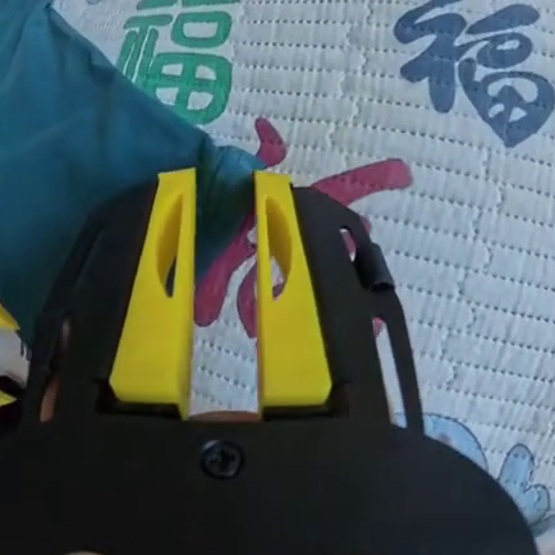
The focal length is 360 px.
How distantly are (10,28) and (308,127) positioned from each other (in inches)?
14.00

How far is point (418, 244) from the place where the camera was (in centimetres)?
17.6

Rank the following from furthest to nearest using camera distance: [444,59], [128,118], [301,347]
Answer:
[128,118] → [444,59] → [301,347]

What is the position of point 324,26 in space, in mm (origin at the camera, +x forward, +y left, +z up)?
(175, -32, 143)

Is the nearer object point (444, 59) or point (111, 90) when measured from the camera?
point (444, 59)

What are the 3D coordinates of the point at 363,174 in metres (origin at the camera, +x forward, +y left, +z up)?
(0.180, -0.046, 0.052)

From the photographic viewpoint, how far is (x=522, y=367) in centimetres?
16.7

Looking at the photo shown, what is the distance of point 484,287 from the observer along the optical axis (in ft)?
0.55

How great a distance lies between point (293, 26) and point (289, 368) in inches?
7.82

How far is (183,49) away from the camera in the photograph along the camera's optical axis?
0.20 m

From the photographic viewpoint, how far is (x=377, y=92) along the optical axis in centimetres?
17.3

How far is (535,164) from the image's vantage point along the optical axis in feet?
0.51

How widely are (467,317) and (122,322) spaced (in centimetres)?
16.3

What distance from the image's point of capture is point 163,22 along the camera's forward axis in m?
0.20

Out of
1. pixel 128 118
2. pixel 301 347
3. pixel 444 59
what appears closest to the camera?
pixel 301 347

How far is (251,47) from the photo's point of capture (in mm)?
189

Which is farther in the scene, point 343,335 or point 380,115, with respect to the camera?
point 380,115

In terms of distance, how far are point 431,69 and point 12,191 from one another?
1.033 ft

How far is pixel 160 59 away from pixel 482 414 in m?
0.29

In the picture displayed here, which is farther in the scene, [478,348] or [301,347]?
[478,348]

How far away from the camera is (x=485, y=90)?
6.18 inches

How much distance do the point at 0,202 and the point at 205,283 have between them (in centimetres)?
20.2

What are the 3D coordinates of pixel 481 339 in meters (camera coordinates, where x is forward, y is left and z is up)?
(0.171, -0.103, -0.036)
